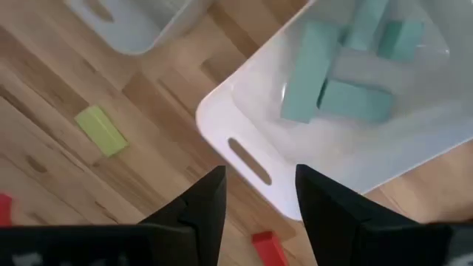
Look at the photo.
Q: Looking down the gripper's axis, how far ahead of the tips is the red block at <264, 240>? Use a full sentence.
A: In the pointing direction, the distance still to close between the jaws and the red block at <264, 240> is 155 mm.
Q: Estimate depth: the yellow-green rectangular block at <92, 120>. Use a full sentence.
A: The yellow-green rectangular block at <92, 120> sits 283 mm from the camera.
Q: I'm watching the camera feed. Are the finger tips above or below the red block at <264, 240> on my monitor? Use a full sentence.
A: In the image, the finger tips are above the red block at <264, 240>.
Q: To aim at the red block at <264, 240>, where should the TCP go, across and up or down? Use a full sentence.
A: In the wrist camera view, aligning the jaws with the red block at <264, 240> takes a move of 22 mm right and 192 mm down.
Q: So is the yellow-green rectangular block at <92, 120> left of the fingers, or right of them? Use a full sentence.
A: For alignment with the yellow-green rectangular block at <92, 120>, the direction of travel is left.
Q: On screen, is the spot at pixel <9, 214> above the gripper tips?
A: No.
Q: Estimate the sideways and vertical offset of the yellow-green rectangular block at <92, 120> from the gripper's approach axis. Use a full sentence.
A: The in-plane displacement from the gripper axis to the yellow-green rectangular block at <92, 120> amounts to 187 mm left and 29 mm down.
